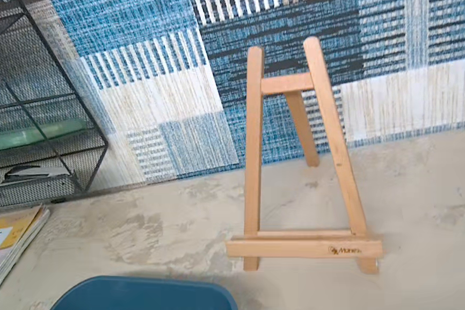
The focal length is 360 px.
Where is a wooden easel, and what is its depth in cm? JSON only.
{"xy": [255, 245], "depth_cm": 45.7}
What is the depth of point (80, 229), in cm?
66.3
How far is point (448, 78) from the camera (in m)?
0.61
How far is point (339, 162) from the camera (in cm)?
43.1
